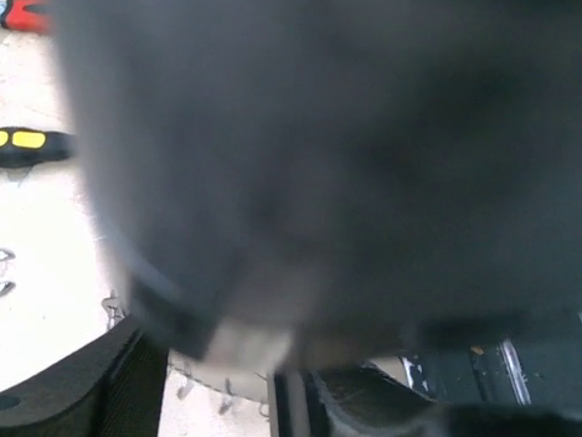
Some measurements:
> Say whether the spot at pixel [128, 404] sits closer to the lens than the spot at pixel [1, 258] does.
Yes.
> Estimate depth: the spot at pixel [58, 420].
6.0 cm.
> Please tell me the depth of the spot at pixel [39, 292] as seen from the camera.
35.6 cm.
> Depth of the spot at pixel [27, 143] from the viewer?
37.0 cm.
